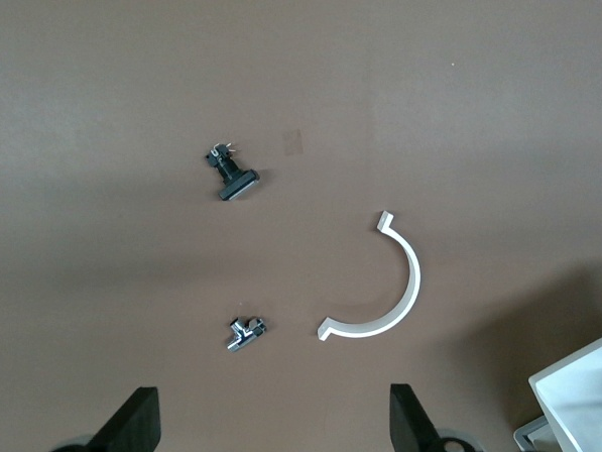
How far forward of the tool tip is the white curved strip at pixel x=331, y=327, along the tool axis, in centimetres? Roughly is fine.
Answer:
37
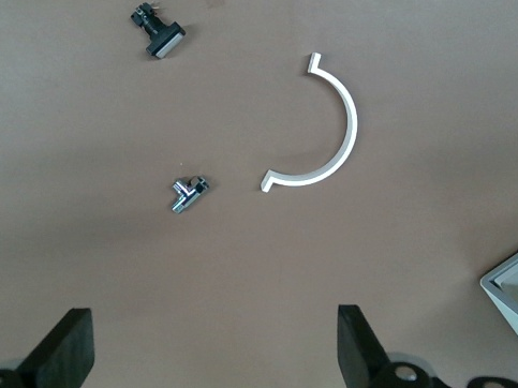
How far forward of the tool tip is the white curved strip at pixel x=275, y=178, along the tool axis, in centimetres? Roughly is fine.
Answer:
41
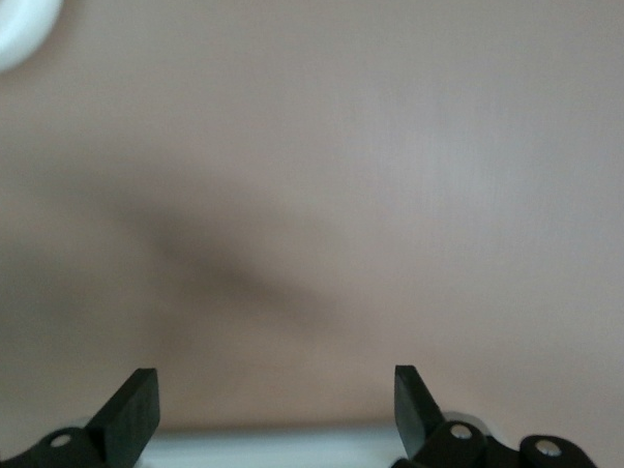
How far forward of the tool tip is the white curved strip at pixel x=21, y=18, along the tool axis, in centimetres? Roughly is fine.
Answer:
11
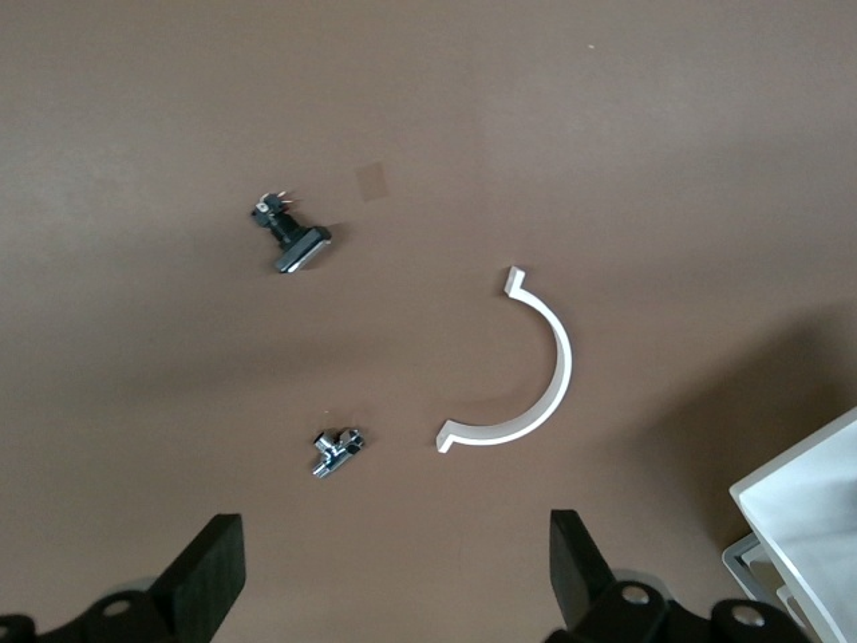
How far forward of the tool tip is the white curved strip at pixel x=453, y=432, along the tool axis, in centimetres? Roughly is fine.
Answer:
35
